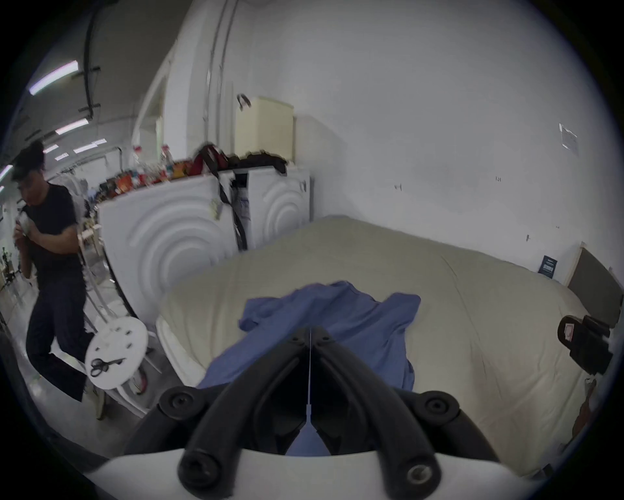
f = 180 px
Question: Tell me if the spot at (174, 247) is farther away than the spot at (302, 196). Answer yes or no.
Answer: No

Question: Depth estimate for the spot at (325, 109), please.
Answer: 1.080 m

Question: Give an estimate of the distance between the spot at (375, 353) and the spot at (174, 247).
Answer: 0.714 m

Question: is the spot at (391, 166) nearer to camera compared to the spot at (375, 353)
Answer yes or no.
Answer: No

